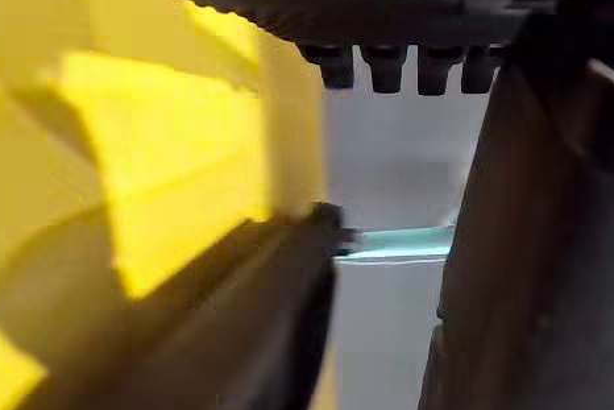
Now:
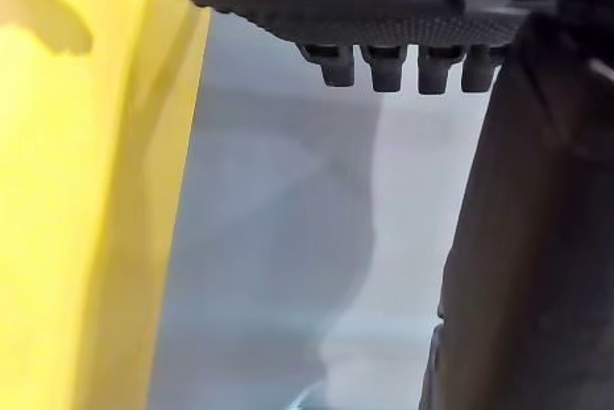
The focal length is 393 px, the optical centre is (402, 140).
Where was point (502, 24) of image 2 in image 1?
on the gripper
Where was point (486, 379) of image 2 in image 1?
on the gripper
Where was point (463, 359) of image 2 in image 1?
on the gripper
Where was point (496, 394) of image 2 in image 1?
on the gripper
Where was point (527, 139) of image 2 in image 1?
on the gripper
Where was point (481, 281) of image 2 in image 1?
on the gripper
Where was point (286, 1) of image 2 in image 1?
on the gripper
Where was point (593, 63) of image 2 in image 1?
on the gripper
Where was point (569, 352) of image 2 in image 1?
on the gripper
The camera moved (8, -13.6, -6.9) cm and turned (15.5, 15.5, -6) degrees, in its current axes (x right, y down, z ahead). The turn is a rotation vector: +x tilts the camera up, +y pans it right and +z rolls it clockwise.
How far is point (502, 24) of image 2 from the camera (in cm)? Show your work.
Same point in image 1: it moves with the camera, so can't triangulate
Depth ≈ 6.4 cm
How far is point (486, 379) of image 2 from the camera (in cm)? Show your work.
Same point in image 1: it moves with the camera, so can't triangulate
Depth ≈ 6.3 cm
